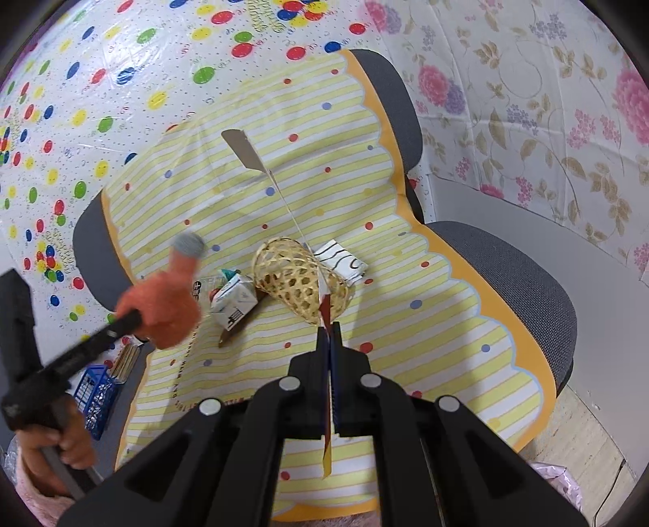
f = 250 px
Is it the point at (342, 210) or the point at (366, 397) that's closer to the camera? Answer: point at (366, 397)
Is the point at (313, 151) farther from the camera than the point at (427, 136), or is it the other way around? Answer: point at (427, 136)
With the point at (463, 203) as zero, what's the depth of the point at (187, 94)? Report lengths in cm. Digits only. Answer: -20.8
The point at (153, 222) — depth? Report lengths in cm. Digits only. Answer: 37.2
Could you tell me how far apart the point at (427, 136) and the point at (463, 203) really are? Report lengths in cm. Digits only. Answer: 21.4
